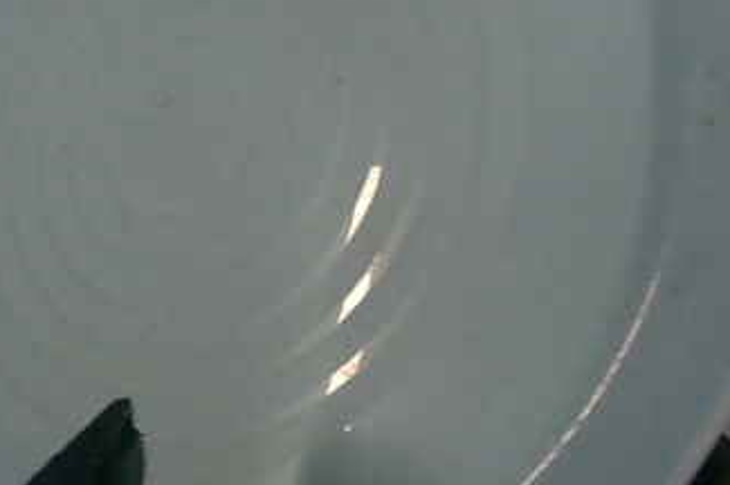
Prompt: Estimate how much forward motion is left before the fingertips come level with the blue tray located at column 277, row 171. Round it.
Response: 0.05 m from the fingertips.

Prompt: need to line the fingers up with the blue tray located at column 277, row 171, which way, left or right?
Response: Left, as far as I can tell.

